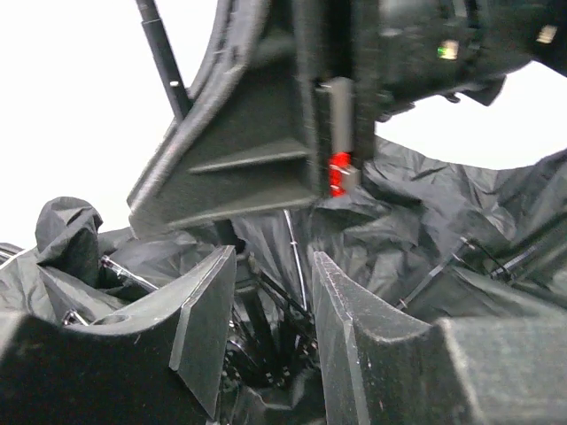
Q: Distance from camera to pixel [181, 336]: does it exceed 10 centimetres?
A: nope
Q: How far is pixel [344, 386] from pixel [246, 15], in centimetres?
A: 10.7 centimetres
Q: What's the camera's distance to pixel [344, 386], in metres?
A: 0.068 metres
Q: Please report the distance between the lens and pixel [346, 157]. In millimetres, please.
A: 138 millimetres
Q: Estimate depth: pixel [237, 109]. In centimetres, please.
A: 12.6 centimetres
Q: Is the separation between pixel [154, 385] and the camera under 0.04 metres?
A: nope
